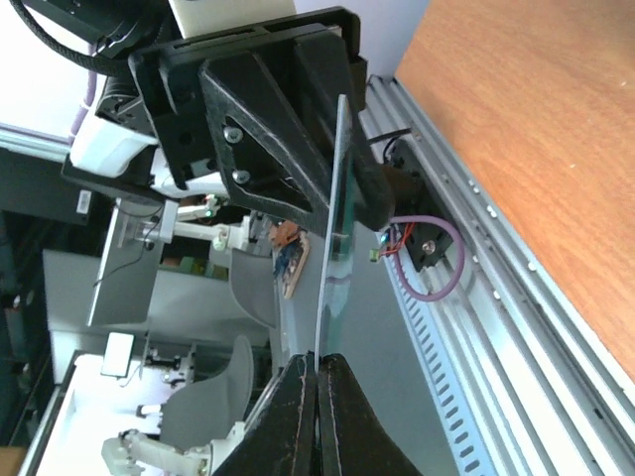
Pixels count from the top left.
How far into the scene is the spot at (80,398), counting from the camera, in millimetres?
From the viewpoint of this photo, the spot at (80,398) is 3521 mm away.
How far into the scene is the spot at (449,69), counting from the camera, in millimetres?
From the viewpoint of this photo, the spot at (449,69) is 470 mm away.
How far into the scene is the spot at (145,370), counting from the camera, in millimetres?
From the viewpoint of this photo, the spot at (145,370) is 3440 mm away.
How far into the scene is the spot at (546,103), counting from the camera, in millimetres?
From the viewpoint of this photo, the spot at (546,103) is 323 mm away.
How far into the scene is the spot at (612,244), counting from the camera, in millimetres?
From the viewpoint of this photo, the spot at (612,244) is 251 mm away.
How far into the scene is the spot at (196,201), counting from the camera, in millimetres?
From the viewpoint of this photo, the spot at (196,201) is 1352 mm away.
